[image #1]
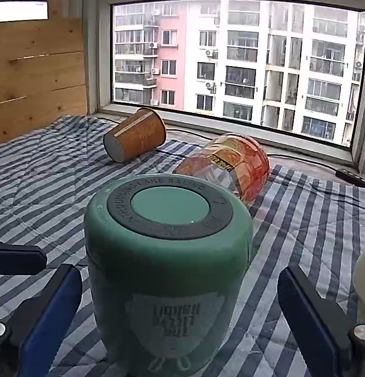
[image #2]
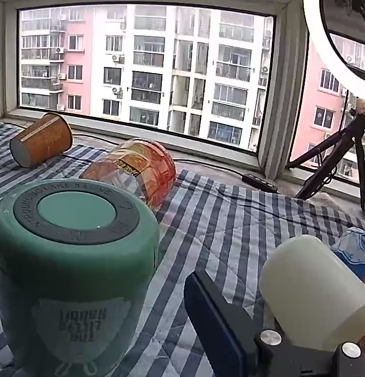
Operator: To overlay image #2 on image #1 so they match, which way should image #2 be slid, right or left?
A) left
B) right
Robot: B
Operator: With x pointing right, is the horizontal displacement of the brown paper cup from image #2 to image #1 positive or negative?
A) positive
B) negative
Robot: A
